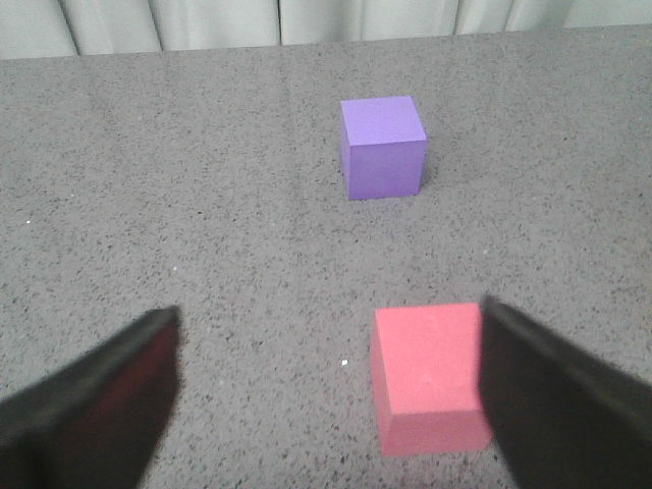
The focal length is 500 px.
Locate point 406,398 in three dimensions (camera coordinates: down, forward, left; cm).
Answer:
(8.7, 24.7, -3.9)

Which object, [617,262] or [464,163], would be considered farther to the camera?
[464,163]

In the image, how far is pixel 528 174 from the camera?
443 millimetres

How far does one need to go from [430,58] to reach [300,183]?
25.1 cm

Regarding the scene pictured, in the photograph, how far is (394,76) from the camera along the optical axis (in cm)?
55.3

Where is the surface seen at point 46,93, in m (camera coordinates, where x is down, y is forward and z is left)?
(-0.138, 0.539, 0.300)

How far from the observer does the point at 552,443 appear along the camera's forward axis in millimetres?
81

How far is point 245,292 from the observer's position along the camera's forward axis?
14.27 inches

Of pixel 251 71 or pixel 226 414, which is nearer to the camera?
pixel 226 414

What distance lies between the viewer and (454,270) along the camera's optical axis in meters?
0.37

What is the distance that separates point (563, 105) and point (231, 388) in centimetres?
42.2

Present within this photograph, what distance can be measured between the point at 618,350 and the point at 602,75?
344mm

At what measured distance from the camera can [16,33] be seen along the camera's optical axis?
0.55 meters

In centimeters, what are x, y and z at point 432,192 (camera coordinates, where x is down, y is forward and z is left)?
(-2.6, 42.9, -9.1)

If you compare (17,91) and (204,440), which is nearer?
(204,440)

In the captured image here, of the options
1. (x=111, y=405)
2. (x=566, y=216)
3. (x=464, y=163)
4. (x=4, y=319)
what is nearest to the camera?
(x=111, y=405)

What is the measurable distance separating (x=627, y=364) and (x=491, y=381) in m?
0.28

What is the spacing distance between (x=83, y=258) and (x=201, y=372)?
14.2cm

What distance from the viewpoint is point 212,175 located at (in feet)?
1.47

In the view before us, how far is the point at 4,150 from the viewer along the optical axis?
0.48 meters

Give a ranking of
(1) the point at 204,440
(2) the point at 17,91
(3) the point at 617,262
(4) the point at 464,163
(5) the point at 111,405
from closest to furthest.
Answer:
1. (5) the point at 111,405
2. (1) the point at 204,440
3. (3) the point at 617,262
4. (4) the point at 464,163
5. (2) the point at 17,91

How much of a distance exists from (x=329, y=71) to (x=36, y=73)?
32.8 cm

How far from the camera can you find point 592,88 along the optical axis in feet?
1.74
